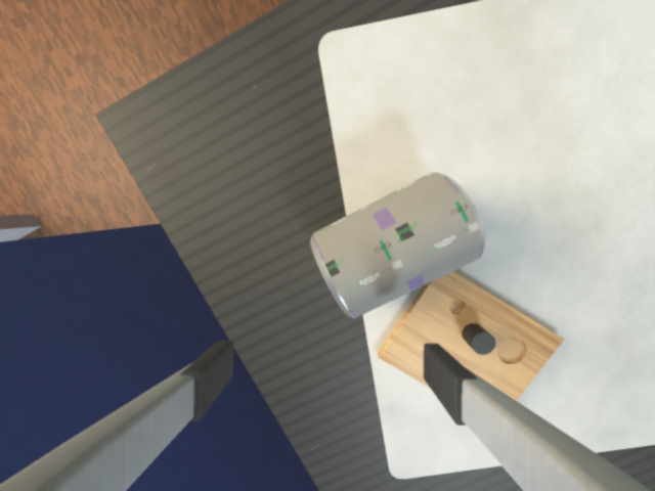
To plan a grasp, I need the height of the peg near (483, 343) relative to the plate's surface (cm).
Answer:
Around 2 cm
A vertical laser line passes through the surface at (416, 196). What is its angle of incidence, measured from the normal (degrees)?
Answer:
Around 51 degrees
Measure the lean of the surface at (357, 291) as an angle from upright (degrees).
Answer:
Around 76 degrees
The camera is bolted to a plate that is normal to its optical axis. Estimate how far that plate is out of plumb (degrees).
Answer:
Around 82 degrees
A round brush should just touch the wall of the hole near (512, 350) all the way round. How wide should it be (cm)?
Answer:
Around 3 cm
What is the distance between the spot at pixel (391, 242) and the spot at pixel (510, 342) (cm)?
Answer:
Around 18 cm
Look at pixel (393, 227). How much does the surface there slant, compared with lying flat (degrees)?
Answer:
Around 29 degrees
